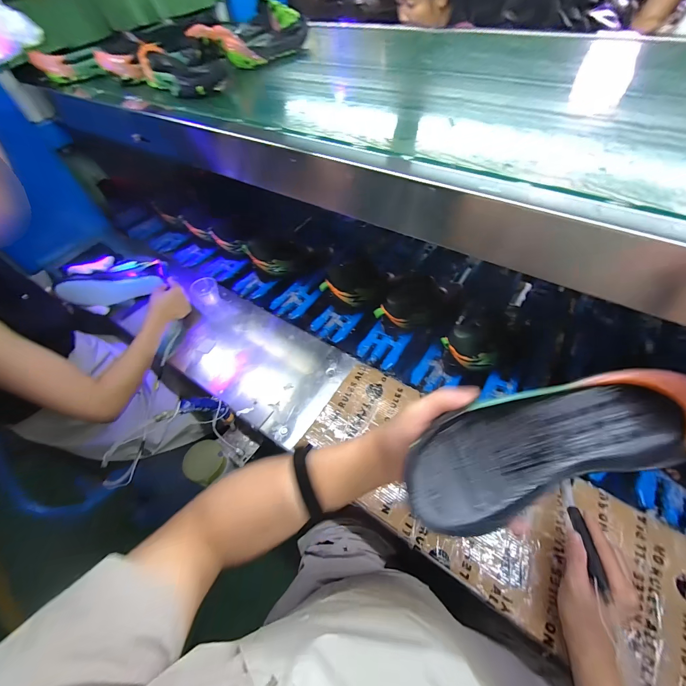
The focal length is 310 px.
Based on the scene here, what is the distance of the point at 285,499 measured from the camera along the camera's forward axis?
33.6 centimetres

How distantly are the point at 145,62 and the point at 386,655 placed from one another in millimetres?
1052

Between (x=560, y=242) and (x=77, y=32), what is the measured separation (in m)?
1.463

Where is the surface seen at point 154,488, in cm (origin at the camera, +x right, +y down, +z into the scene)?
(-63.2, 48.9, 103.9)

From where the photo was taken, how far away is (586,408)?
10.95 inches

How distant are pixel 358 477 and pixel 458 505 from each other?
0.102 metres

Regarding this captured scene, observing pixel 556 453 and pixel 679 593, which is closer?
pixel 556 453

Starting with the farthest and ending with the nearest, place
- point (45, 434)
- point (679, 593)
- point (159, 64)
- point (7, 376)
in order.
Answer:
point (159, 64) > point (45, 434) > point (7, 376) > point (679, 593)

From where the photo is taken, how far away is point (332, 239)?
3.016ft

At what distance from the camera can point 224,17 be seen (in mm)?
1143

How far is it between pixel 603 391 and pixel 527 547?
0.325 metres

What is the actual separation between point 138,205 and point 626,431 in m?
1.373

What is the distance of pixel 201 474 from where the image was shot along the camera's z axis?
22.44 inches

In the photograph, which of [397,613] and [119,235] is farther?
[119,235]

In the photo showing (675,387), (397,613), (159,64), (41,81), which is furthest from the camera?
(41,81)

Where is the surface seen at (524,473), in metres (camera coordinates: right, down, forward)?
(0.162, 0.117, 0.276)

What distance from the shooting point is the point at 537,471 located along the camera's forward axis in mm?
274

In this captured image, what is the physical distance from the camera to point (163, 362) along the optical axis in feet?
2.388

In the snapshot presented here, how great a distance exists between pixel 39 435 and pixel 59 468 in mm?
708

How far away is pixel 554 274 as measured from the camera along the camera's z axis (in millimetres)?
793

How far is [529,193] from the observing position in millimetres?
331

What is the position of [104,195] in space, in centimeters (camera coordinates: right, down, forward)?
(-78.2, -48.3, 101.7)

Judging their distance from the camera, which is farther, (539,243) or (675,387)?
(539,243)
